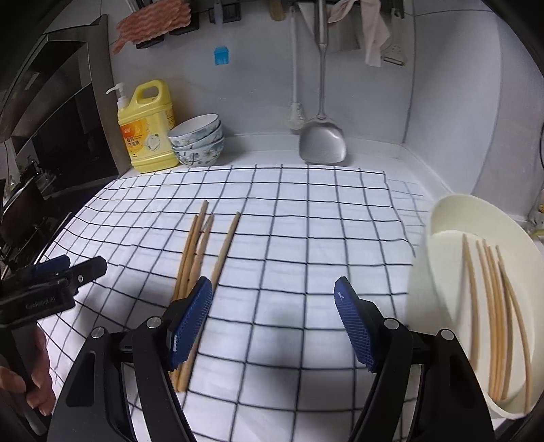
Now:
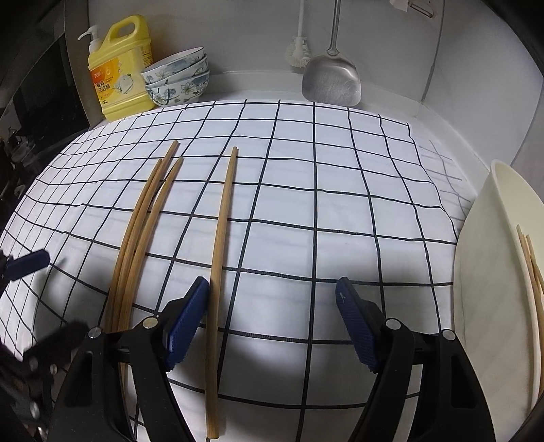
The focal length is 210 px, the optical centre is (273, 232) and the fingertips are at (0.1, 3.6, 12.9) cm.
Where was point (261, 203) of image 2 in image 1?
[271, 249]
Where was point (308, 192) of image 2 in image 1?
[302, 240]
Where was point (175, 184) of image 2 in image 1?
[211, 235]
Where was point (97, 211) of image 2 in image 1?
[149, 251]
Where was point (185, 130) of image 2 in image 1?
[211, 191]
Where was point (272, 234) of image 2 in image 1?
[277, 267]
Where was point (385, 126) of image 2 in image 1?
[364, 178]
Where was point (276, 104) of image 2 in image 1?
[279, 169]
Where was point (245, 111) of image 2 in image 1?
[256, 175]
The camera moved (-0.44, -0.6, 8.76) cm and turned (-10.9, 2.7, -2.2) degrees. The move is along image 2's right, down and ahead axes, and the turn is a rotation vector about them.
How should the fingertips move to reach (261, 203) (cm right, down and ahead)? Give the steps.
In image 1: (271, 249)
Lens distortion: small
Without the rotation = (271, 249) rotated by (10.9, -2.7, 2.2) degrees = (261, 209)
Disparity in y = 209 − 203 = 6 px, too small to triangulate
Estimated depth ≈ 16.0 cm
Right of the camera = (x − centre x) × depth / focal length = (261 − 273) × 16.0 / 210 = -0.9 cm
Down from the camera = (y − centre y) × depth / focal length = (203 − 232) × 16.0 / 210 = -2.2 cm
Offset = (right, down, depth) − fingertips = (-0.9, -2.2, 16.0) − (0.1, 3.6, 12.9) = (-1.0, -5.8, 3.1) cm
Between the fingers? no
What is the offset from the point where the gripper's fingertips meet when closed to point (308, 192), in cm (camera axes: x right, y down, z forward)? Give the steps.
In image 1: (302, 240)
Lens distortion: small
Without the rotation = (302, 240) rotated by (10.9, -2.7, 2.2) degrees = (293, 201)
Disparity in x = 293 − 308 = -15 px
Pixels from centre = 293 − 273 = 20 px
Depth = (focal length × move right − pixels from centre × move ahead) / disparity = (210 × (-0.44) − 20 × 8.76) / (-15) = (-92.4 − 175.2) / (-15) = -267.6 / (-15) = 17.8 cm
Right of the camera = (x − centre x) × depth / focal length = (308 − 273) × 17.8 / 210 = 3.0 cm
Down from the camera = (y − centre y) × depth / focal length = (192 − 232) × 17.8 / 210 = -3.4 cm
Offset = (right, down, depth) − fingertips = (3.0, -3.4, 17.8) − (0.1, 3.6, 12.9) = (2.9, -7.0, 4.9) cm
Between the fingers? no
